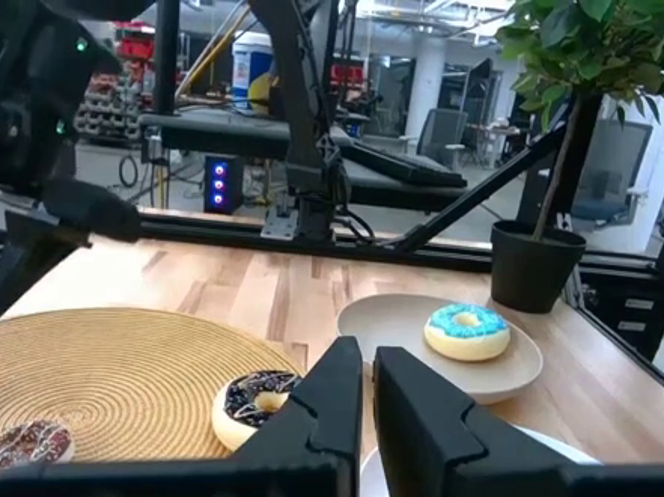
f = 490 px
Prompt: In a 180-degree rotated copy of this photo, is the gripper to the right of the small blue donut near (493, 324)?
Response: yes

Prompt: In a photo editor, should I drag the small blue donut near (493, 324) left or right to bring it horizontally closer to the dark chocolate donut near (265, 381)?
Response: left

